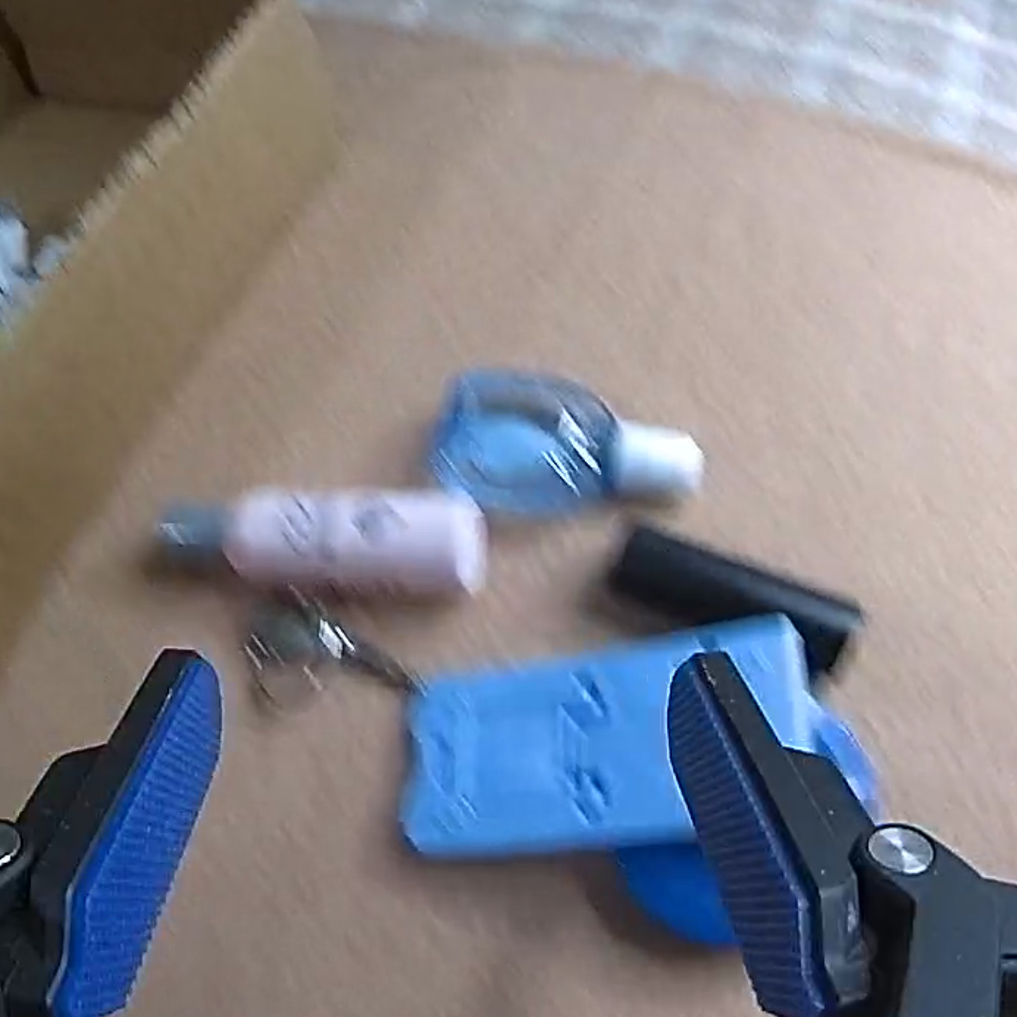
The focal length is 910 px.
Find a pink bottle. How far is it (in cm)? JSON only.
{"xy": [359, 543], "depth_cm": 18.4}
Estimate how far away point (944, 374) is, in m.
0.20
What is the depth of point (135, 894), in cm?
7.9
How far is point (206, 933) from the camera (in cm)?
16.6
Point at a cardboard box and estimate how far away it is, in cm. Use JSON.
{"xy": [146, 105], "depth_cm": 29.9}
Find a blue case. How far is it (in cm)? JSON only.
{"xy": [547, 756], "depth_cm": 16.2}
